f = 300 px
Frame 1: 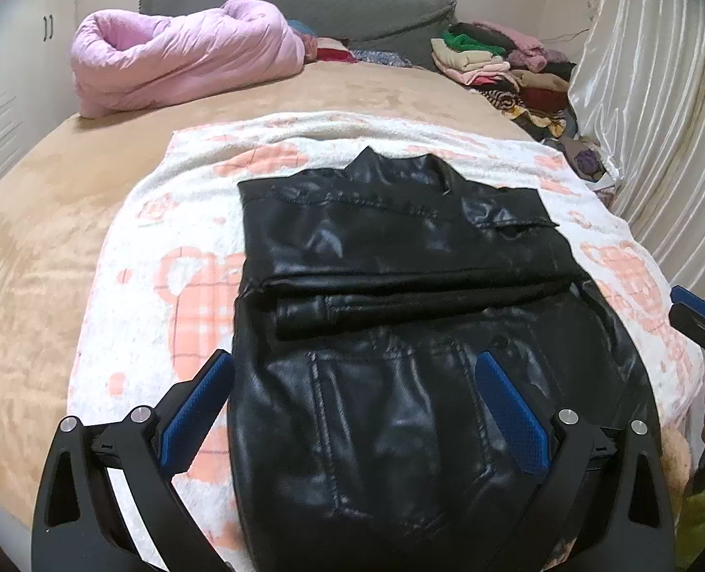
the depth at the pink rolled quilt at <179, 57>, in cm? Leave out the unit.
55.3
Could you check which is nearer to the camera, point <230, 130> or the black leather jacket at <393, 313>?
black leather jacket at <393, 313>
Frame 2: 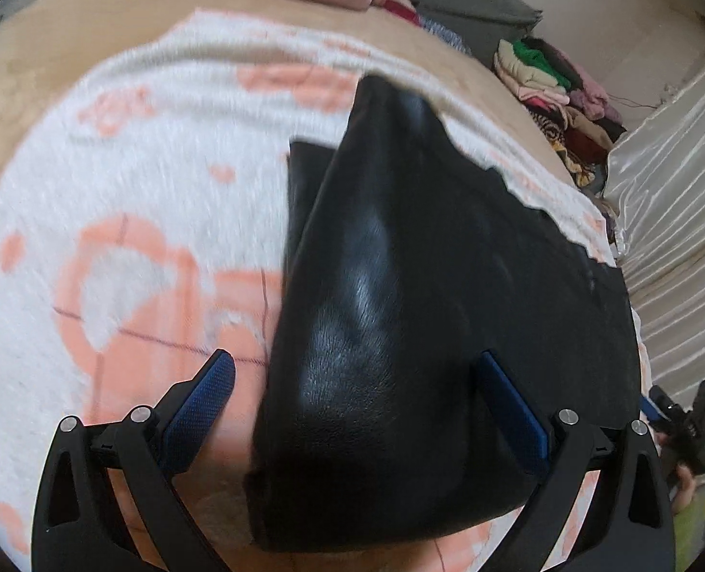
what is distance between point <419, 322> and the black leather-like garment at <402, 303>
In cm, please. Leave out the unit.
1.1
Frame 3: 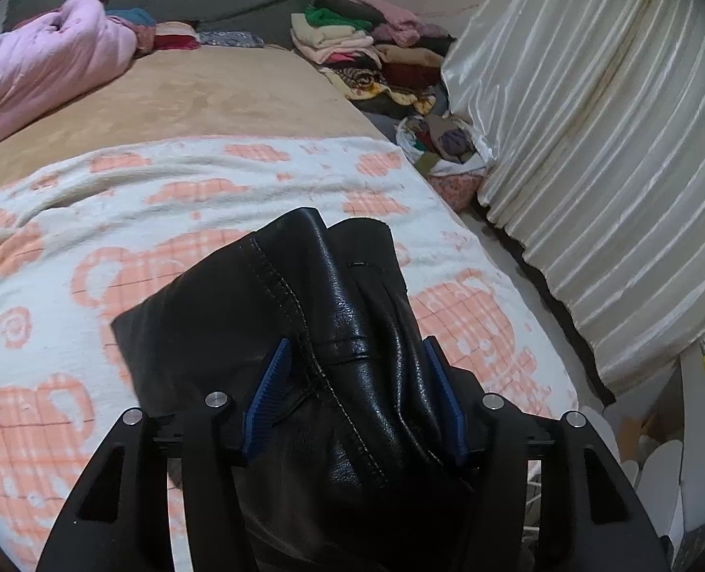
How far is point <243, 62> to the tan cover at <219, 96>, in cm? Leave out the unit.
51.0
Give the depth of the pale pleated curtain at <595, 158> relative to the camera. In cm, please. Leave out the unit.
101.3
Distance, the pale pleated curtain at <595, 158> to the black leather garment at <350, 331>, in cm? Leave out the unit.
165.9
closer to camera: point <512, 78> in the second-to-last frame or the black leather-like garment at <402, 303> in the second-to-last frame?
black leather-like garment at <402, 303> in the second-to-last frame
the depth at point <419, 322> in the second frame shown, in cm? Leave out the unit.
12.4
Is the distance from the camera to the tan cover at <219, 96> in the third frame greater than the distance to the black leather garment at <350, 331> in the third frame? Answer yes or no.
Yes
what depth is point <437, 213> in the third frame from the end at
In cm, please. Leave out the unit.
34.6
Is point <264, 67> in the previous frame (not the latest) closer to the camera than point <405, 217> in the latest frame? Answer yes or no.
Yes
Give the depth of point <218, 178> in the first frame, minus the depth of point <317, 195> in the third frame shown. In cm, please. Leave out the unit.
-12.2
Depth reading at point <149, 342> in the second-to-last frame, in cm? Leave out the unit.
10.3
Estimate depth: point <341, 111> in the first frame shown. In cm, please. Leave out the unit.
57.8
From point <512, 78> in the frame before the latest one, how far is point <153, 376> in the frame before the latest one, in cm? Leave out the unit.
191.2
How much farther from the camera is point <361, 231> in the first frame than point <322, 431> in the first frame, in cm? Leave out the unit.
11.5
